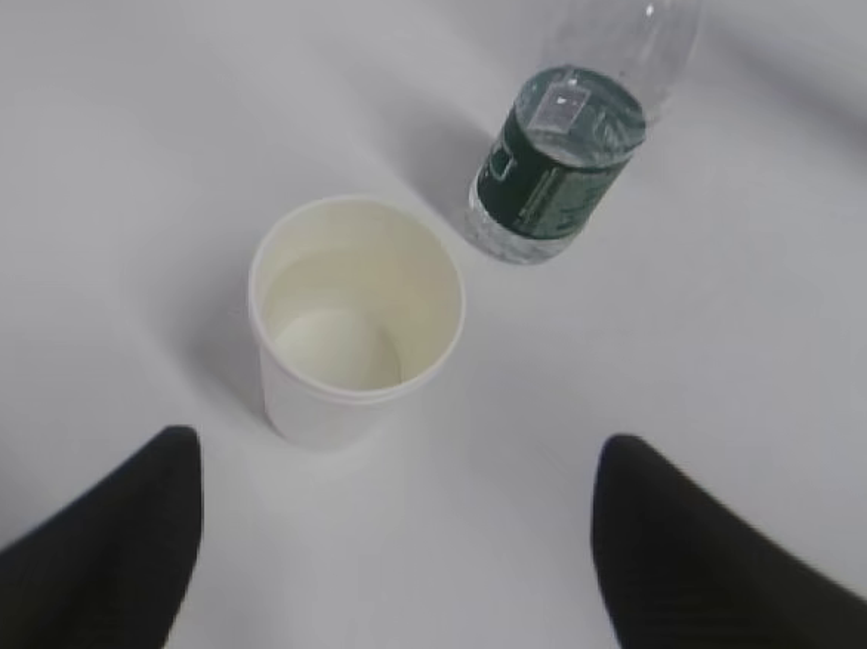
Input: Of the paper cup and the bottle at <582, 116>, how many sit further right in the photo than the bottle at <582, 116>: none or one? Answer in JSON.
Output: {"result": "none"}
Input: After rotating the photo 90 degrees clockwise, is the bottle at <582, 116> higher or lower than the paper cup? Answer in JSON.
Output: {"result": "lower"}
